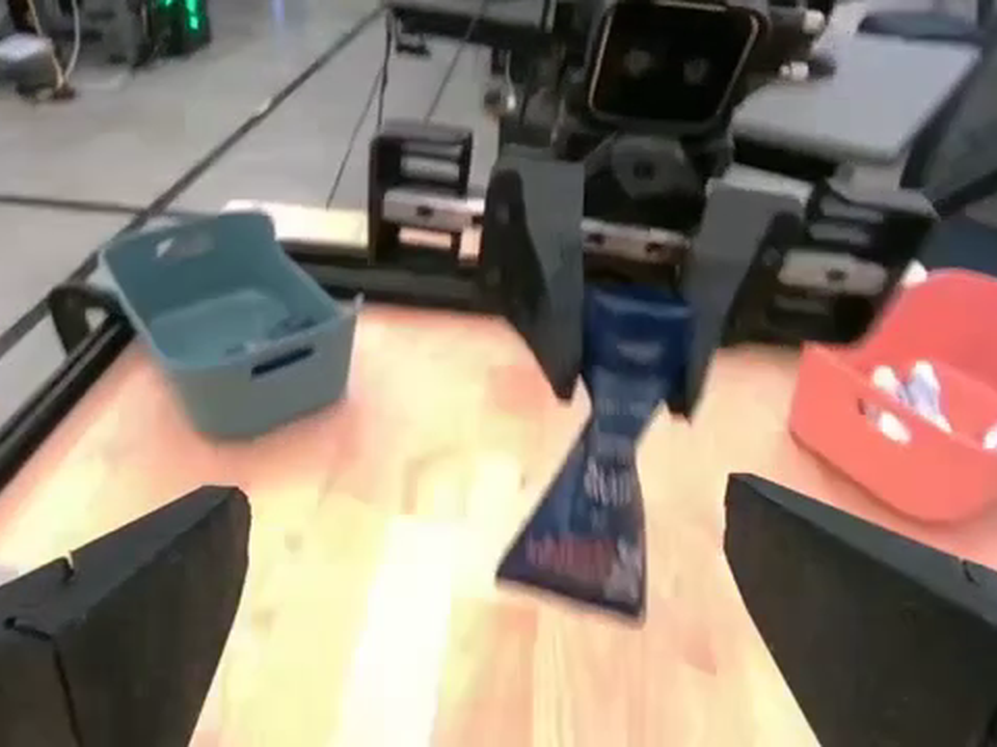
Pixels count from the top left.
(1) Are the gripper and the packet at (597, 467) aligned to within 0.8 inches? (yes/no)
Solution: No.
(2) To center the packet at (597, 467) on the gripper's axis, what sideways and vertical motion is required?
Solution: Right by 35 millimeters and down by 27 millimeters.
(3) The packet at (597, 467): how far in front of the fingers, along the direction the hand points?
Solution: 62 millimeters.
